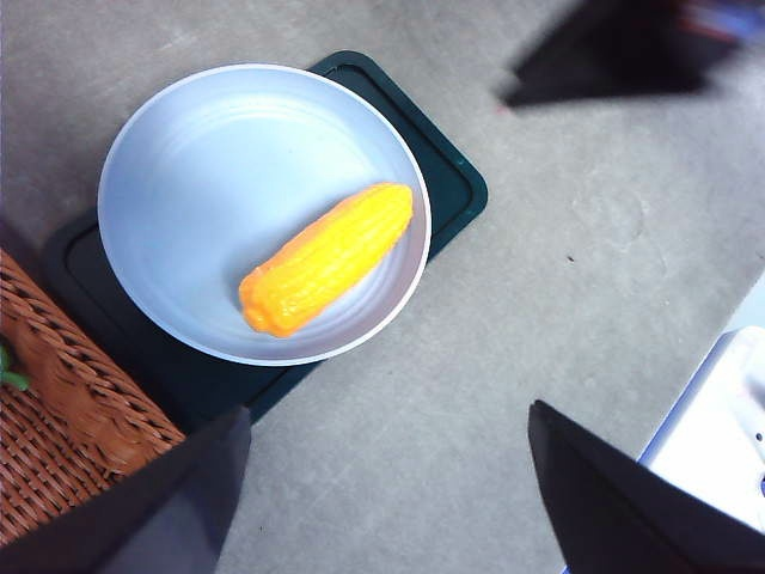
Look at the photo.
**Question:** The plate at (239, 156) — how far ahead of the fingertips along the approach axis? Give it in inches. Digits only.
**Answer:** 11.0

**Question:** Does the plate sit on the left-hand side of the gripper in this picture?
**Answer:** yes

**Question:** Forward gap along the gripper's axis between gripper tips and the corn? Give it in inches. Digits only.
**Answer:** 8.5

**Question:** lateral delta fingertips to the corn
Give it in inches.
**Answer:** left: 1.6

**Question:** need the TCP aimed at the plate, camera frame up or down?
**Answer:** up

